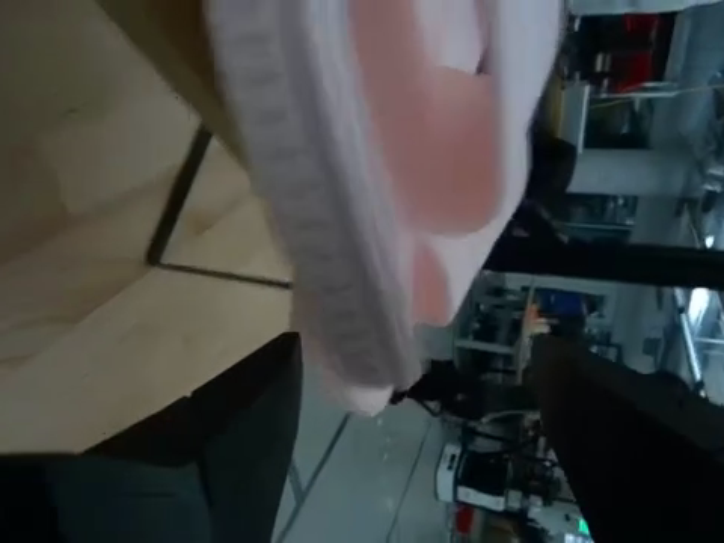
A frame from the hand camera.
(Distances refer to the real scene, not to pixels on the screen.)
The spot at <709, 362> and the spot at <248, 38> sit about 513.8 centimeters from each other.
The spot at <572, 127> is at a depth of 217.6 centimeters.
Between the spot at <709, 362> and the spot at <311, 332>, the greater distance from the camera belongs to the spot at <709, 362>.
